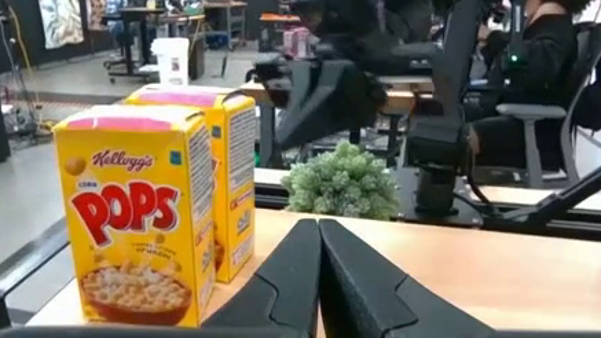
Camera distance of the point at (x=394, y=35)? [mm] approximately 378 millimetres
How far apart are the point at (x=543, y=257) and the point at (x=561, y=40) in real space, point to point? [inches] approximately 60.7 inches
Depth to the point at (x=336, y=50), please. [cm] approximately 35.6 centimetres
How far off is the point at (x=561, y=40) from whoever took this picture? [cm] approximately 159.6 centimetres
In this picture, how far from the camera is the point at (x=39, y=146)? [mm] approximately 3480 millimetres
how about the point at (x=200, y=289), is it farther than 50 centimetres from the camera no
